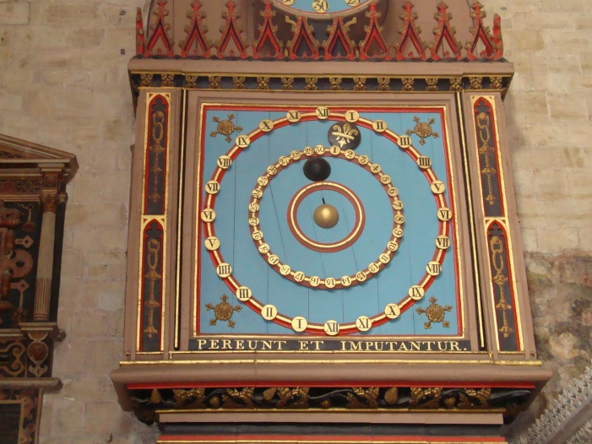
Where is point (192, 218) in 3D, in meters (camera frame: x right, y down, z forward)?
(-0.63, -0.02, 6.76)

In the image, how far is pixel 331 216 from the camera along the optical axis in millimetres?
6788

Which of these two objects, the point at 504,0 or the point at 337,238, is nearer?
the point at 337,238

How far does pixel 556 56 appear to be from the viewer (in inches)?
323

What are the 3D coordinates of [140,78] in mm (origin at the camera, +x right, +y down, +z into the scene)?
(-997, -918, 7093)

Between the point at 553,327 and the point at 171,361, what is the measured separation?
8.47 ft

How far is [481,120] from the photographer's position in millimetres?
7165

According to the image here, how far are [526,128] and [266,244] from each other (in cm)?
232

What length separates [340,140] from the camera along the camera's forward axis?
706 cm

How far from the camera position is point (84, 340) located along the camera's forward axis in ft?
23.2

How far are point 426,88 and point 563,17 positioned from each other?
1.75 meters

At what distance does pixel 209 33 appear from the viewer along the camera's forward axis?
7.81m

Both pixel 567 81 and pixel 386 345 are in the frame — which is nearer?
pixel 386 345

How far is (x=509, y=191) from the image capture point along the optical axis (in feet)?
22.8

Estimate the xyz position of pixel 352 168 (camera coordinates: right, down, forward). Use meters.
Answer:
(0.36, -0.34, 6.98)

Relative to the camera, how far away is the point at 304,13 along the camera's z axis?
7435mm

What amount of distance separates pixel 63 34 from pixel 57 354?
2.44 metres

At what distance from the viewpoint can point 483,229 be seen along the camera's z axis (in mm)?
6820

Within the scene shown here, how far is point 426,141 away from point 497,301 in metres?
1.18

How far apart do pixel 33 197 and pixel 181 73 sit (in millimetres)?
1314

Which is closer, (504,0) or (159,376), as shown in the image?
(159,376)
